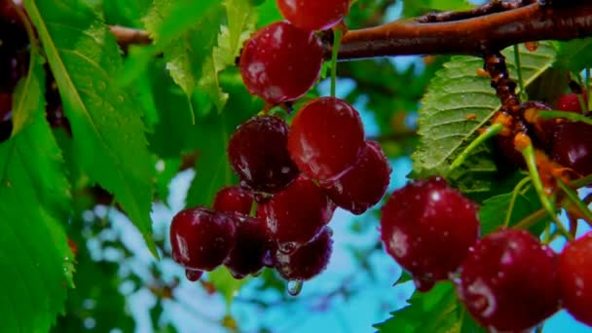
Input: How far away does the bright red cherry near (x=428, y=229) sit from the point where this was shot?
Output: 24 cm
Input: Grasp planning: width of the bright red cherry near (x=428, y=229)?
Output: 2 cm
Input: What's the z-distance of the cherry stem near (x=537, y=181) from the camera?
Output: 25 cm
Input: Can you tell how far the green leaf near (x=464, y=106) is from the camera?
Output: 35 cm
